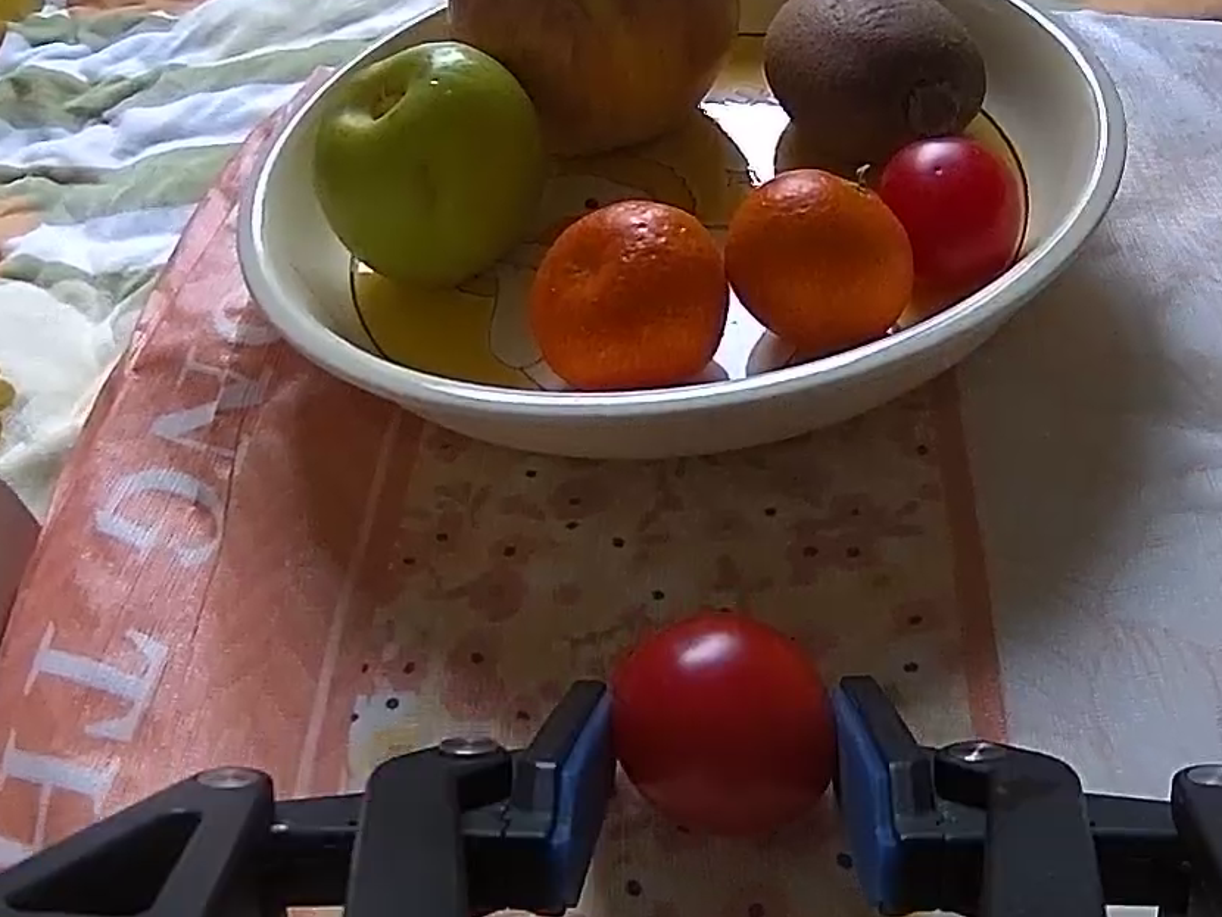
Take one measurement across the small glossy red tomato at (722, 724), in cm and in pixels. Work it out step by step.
Real size ≈ 3.0 cm
Edges: (719, 612), (726, 834)
Size in pixels = √((726 − 719)² + (834 − 612)²) = 222 px
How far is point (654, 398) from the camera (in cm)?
17.1
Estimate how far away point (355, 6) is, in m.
0.813
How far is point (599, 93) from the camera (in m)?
0.242
